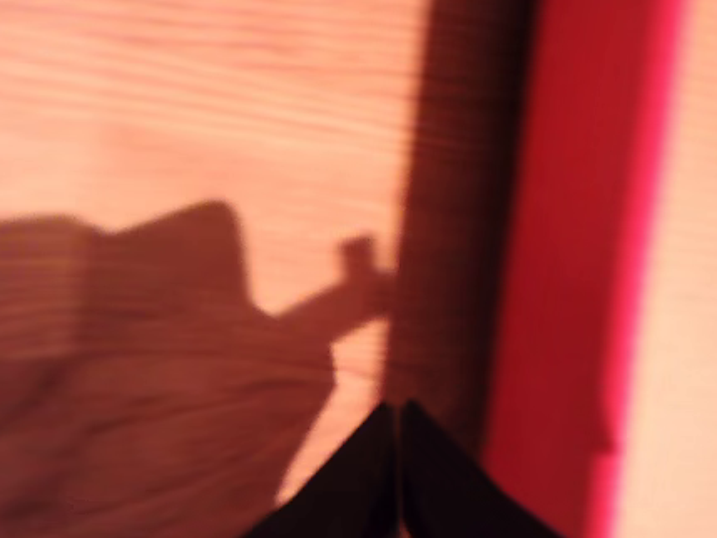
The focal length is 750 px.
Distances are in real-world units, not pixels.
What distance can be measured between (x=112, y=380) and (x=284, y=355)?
1.37 inches

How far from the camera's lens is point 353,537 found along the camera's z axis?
8.8 cm

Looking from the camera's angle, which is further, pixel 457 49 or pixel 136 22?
pixel 457 49

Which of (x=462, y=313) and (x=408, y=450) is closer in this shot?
(x=408, y=450)

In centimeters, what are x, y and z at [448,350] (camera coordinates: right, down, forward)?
(2.2, 2.0, 18.1)

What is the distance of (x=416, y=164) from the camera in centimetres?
16.8

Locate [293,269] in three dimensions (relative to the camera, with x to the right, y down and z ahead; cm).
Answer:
(-1.3, 0.0, 14.8)

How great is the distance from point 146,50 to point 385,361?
0.083 metres

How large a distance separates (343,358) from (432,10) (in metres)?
0.079

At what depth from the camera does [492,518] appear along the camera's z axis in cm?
9.0

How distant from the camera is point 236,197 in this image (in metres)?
0.137

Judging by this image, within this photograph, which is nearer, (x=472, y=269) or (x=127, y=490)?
(x=127, y=490)

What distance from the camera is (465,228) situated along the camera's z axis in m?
0.179

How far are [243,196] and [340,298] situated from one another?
32 millimetres

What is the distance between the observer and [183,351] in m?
0.134

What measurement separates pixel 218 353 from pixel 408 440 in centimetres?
4.2

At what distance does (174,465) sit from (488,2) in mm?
123

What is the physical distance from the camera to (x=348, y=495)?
9.7 centimetres

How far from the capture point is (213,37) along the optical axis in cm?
13.1

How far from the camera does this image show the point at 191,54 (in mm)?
128

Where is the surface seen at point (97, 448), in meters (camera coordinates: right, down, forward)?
(-0.043, 0.030, 0.126)
